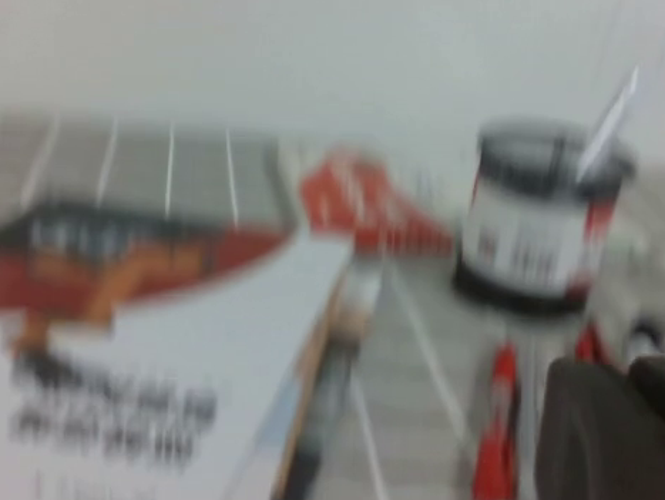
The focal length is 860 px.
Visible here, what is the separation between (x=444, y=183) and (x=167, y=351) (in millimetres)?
335

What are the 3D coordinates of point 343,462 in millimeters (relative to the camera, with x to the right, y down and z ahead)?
(5, 92, 376)

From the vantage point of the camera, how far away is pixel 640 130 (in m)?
0.811

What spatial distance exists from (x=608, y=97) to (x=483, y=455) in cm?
50.1

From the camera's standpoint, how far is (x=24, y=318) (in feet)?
1.392

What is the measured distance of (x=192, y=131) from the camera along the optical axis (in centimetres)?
77.1

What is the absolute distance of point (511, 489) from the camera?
14.46 inches

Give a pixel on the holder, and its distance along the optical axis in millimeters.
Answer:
[534,228], 495 millimeters

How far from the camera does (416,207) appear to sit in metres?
0.626

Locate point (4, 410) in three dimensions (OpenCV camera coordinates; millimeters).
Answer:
(-136, 67, 355)

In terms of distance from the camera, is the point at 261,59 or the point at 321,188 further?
the point at 261,59

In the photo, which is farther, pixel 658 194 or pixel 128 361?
pixel 658 194

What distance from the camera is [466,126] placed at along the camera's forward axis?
79.3cm

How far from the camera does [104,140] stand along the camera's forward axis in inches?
28.42

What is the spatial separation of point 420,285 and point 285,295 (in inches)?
4.39

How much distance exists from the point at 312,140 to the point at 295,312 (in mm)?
354

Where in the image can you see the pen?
(607,121)

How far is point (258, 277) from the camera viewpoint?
1.612ft
